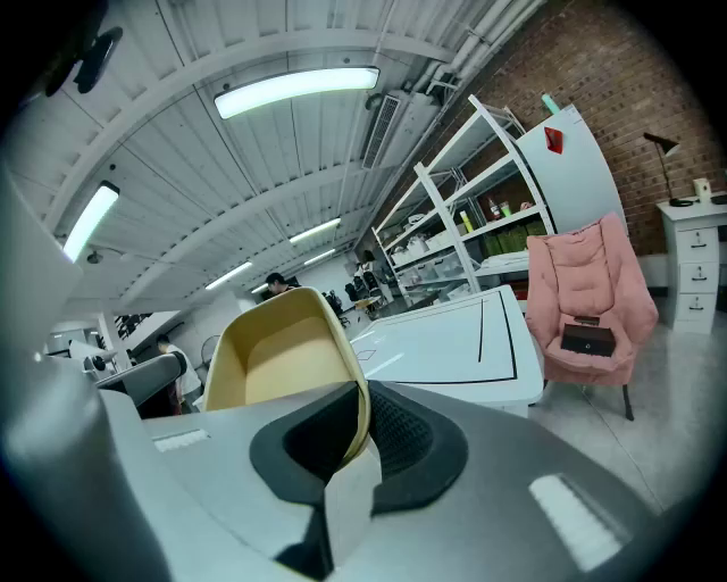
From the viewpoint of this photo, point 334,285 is 6.2 m away.
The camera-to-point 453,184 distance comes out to 2.0 m.
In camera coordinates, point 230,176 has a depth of 1.5 m.
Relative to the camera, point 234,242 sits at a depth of 3.0 m.
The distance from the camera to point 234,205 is 2.1 m.
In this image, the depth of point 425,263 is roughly 2.4 m.
